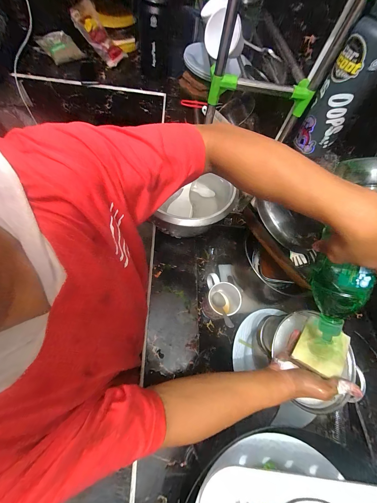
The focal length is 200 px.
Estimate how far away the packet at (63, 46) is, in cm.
91.8
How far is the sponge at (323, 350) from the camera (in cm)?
38.1
